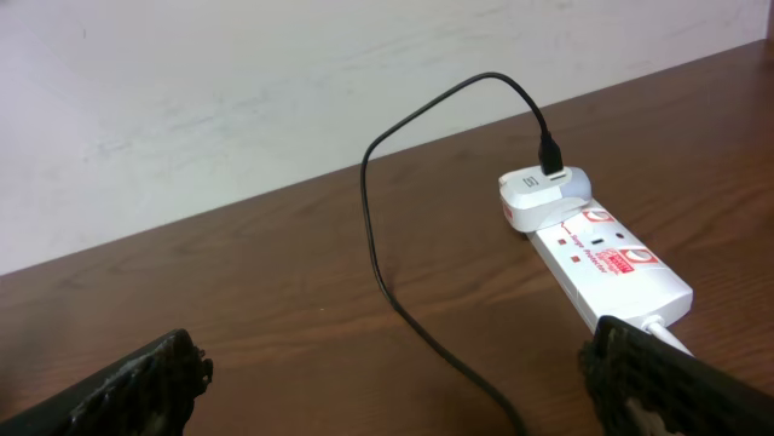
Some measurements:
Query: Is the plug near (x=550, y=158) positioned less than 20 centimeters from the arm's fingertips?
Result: No
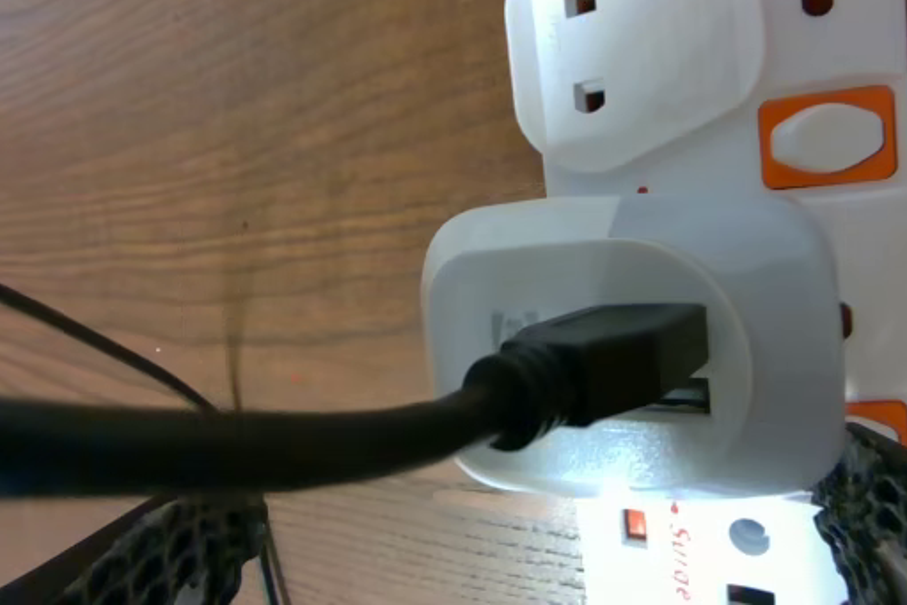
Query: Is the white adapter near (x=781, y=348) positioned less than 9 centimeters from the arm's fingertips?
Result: Yes
